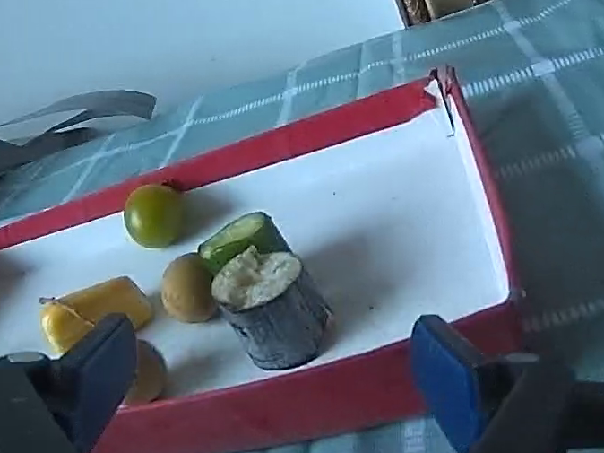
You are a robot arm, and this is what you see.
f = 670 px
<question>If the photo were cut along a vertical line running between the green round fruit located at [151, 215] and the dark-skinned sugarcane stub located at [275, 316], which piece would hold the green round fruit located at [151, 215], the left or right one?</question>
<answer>Left.</answer>
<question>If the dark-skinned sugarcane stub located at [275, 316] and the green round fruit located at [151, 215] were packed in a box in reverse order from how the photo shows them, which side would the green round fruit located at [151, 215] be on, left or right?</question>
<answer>Right.</answer>
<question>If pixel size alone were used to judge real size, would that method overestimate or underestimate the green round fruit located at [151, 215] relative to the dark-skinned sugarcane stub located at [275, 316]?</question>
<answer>Underestimate.</answer>
